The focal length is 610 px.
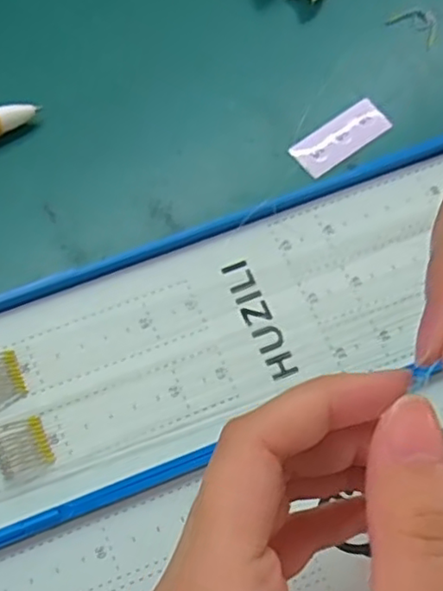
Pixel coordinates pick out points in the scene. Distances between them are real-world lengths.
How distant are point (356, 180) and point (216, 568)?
21.2 centimetres

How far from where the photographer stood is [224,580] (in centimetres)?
11.8

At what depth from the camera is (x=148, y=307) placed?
0.832 feet

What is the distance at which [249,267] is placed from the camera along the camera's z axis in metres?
0.270

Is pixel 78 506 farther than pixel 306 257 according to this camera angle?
No

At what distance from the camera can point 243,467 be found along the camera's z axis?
0.436 feet

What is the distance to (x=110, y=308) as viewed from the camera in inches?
9.86

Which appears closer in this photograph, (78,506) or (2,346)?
(78,506)

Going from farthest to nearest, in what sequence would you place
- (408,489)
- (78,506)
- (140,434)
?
(140,434), (78,506), (408,489)

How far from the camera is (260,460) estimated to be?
13.4 centimetres

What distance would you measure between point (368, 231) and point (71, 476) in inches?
6.42

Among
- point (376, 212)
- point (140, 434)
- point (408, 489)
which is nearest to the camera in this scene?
point (408, 489)

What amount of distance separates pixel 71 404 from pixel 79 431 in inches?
0.44

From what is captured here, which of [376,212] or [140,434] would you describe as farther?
[376,212]

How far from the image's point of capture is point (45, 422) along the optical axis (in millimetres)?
224

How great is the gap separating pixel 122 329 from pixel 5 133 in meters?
0.102

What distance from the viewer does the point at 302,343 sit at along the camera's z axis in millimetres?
259

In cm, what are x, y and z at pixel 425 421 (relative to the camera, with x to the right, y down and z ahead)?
(4.1, 2.7, 13.2)

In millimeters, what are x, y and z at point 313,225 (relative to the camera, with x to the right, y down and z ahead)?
(37, -26, 285)

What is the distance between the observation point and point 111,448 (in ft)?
0.739

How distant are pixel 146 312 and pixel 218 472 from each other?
0.127 metres

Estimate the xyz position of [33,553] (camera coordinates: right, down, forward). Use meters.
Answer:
(-0.068, 0.093, 0.201)

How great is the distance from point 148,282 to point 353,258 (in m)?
0.087
